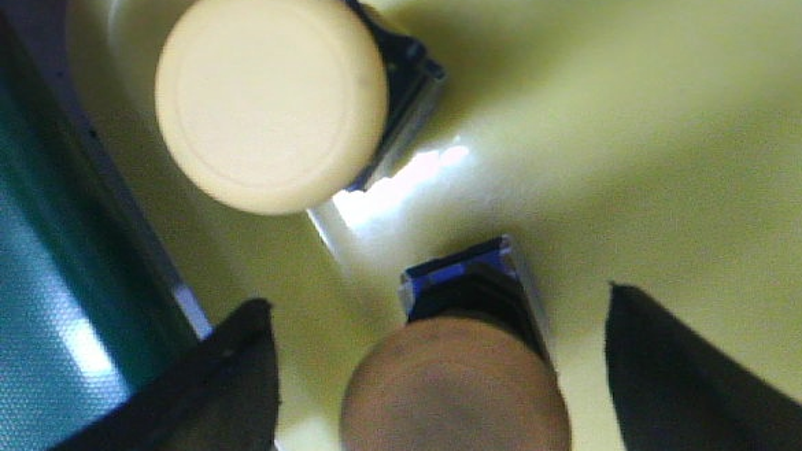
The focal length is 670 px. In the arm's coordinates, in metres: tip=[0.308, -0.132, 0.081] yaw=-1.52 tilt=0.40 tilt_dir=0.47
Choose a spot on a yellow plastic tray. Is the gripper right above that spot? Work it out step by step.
Yellow plastic tray: at (668, 135)
Where the gripper would land: (447, 344)
Error right in the picture ≈ 0.048 m
Error up in the picture ≈ 0.038 m
Picture right, in the arm's axes = (cos(yaw), sin(yaw)) = (cos(-1.52), sin(-1.52)) = (0.051, -0.999)
Picture up, in the arm's axes = (-sin(yaw), cos(yaw)) = (0.999, 0.051)
Move = error right × picture right + error up × picture up = 0.048 × (0.051, -0.999) + 0.038 × (0.999, 0.051) = (0.040, -0.046) m
Goal = tip + move = (0.308, -0.132) + (0.040, -0.046) = (0.348, -0.178) m
Length of the move = √(0.040² + (-0.046)²) = 0.061 m
Lined up (within 0.02 m)? 0.061 ≥ 0.02, so no
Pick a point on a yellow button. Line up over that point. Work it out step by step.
Yellow button: at (272, 80)
Where the gripper would land: (447, 344)
Error right in the picture ≈ -0.026 m
Error up in the picture ≈ 0.046 m
Picture right, in the arm's axes = (cos(yaw), sin(yaw)) = (cos(-1.52), sin(-1.52)) = (0.051, -0.999)
Picture up, in the arm's axes = (-sin(yaw), cos(yaw)) = (0.999, 0.051)
Move = error right × picture right + error up × picture up = -0.026 × (0.051, -0.999) + 0.046 × (0.999, 0.051) = (0.045, 0.028) m
Goal = tip + move = (0.308, -0.132) + (0.045, 0.028) = (0.353, -0.104) m
Length of the move = √(0.045² + 0.028²) = 0.053 m
Lined up to begin with (within 0.02 m)? 0.053 ≥ 0.02, so no
